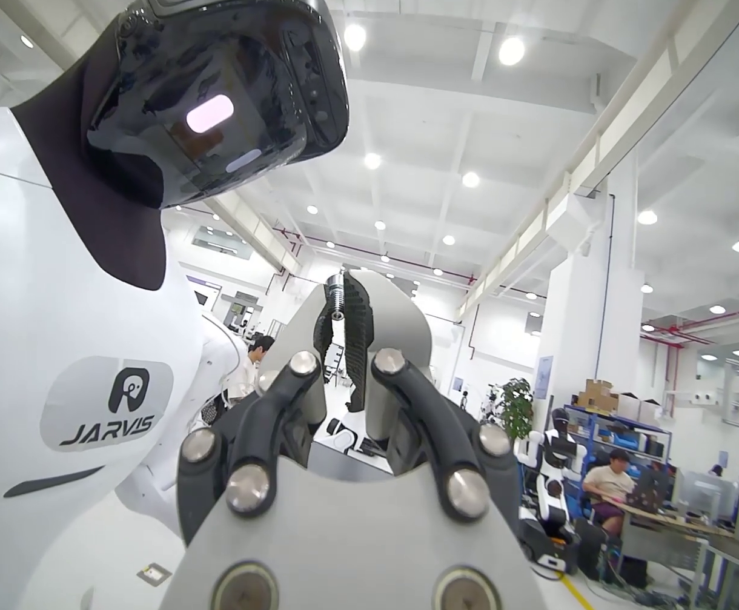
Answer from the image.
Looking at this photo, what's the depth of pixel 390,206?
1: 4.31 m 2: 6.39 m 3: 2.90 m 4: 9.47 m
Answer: 2
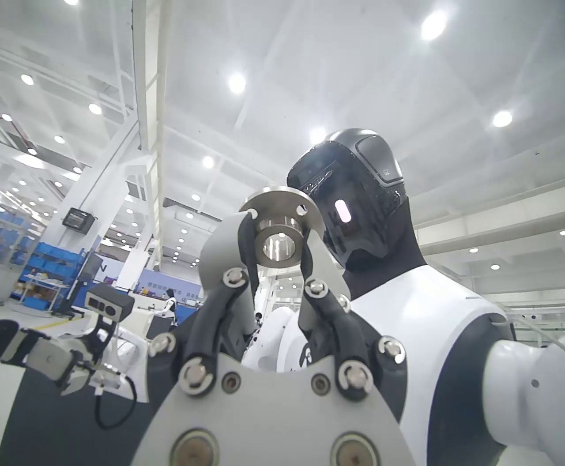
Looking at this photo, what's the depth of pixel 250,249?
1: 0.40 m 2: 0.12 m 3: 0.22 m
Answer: 2
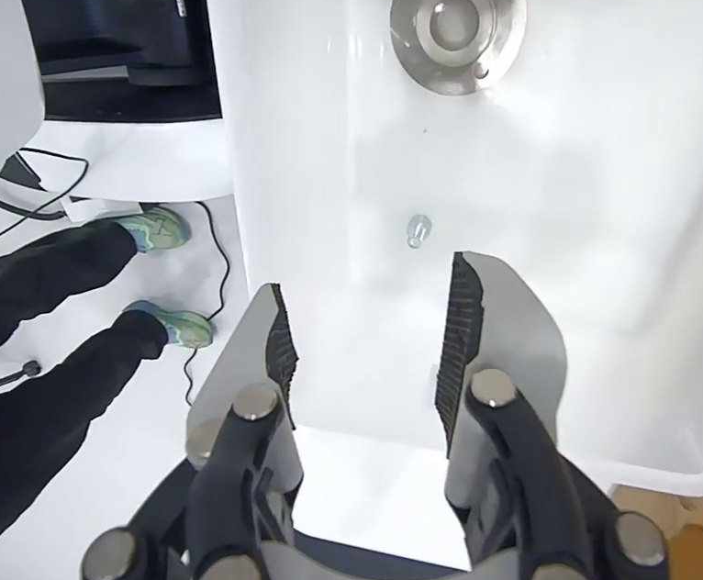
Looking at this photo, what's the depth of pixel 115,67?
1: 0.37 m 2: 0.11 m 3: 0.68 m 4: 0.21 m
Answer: 3
